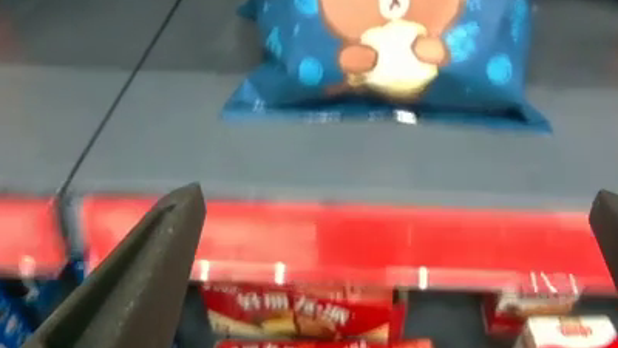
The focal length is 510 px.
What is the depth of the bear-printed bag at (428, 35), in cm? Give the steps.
Physical span ≈ 16.5 cm
Edge pixels: (261, 35), (530, 35)
Apparent span = 530 - 261 = 269 px
Distance from the camera = focal length * physical span / apparent span = 510 * 16.5 / 269 = 31.3 cm
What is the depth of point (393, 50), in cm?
29.8
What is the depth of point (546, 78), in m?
0.375
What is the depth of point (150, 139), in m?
0.307
